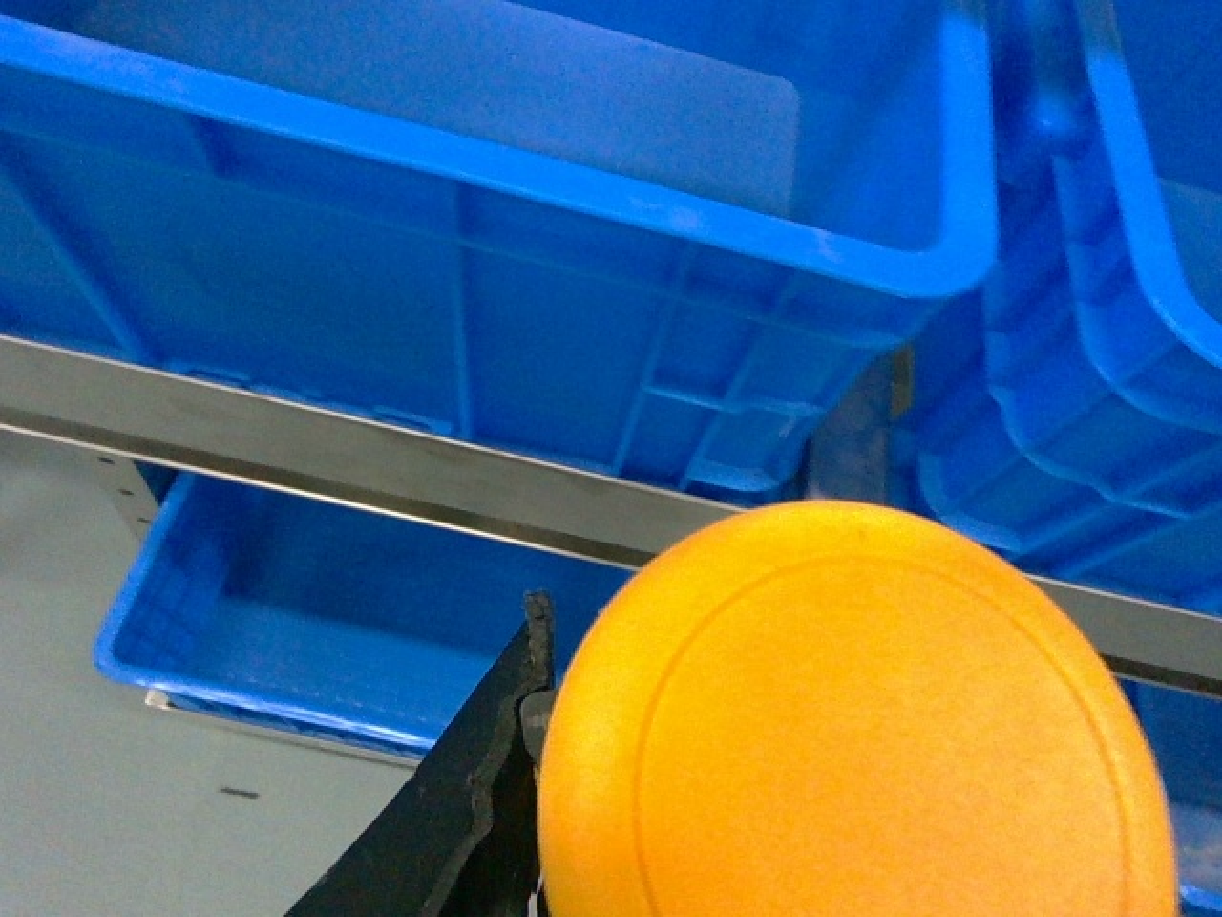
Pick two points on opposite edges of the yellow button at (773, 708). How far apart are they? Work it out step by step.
Physical span ≈ 5.1 cm
Edges: (554, 708), (1131, 708)
Span in pixels = 1131 - 554 = 577 px
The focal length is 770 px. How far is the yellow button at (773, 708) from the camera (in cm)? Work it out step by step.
Depth = focal length × physical span / span in pixels = 770 × 5.1 / 577 = 6.8 cm
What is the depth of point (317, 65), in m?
0.423
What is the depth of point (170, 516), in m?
0.642
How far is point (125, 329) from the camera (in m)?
0.286
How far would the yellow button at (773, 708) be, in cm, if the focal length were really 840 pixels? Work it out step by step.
Depth = focal length × physical span / span in pixels = 840 × 5.1 / 577 = 7.4 cm
